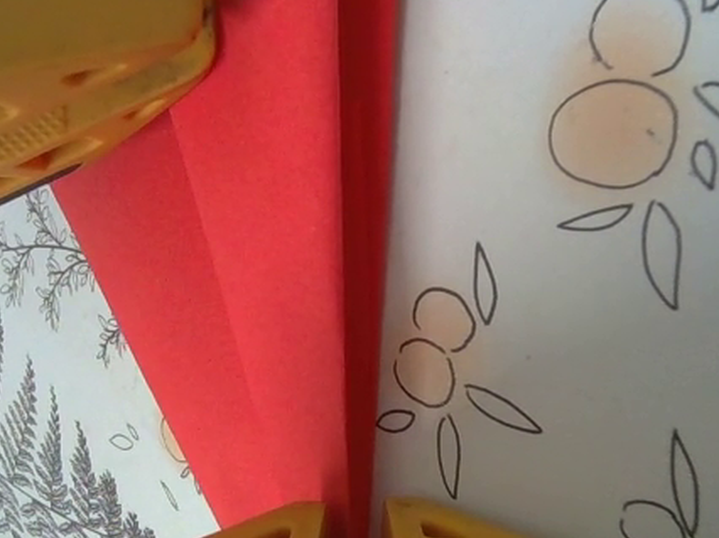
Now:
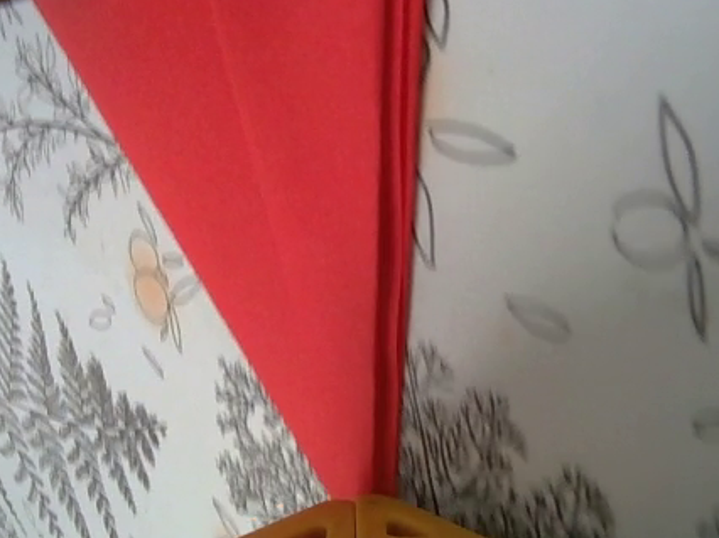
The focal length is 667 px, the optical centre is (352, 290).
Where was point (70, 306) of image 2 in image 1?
[92, 420]
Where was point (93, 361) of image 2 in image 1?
[108, 476]
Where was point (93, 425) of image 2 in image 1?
[97, 531]
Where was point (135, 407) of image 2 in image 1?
[144, 528]
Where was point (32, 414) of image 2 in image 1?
[34, 501]
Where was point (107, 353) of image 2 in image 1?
[123, 473]
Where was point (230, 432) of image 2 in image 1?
out of view
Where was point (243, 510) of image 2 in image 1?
out of view
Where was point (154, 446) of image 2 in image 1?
out of view
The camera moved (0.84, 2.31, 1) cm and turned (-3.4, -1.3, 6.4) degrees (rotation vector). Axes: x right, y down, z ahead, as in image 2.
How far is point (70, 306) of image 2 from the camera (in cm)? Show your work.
Match in image 1: (92, 420)
Lens distortion: small
Corrected for the turn = (92, 420) rotated by (3.4, 1.3, -6.4) degrees = (126, 405)
Parallax in y = 405 - 306 = 99 px
Pixels from centre = 405 - 290 = 115 px
Depth = (focal length * move down - pixels from centre * move ahead) / parallax = (667 * 2.31 - 115 * 1) / 99 = (1540.77 - 115) / 99 = 1425.77 / 99 = 14.4 cm
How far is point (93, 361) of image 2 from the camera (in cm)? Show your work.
Match in image 1: (108, 476)
Lens distortion: small
Corrected for the turn = (108, 476) rotated by (3.4, 1.3, -6.4) degrees = (148, 457)
Parallax in y = 457 - 361 = 96 px
Pixels from centre = 457 - 290 = 167 px
Depth = (focal length * move down - pixels from centre * move ahead) / parallax = (667 * 2.31 - 167 * 1) / 96 = (1540.77 - 167) / 96 = 1373.77 / 96 = 14.3 cm
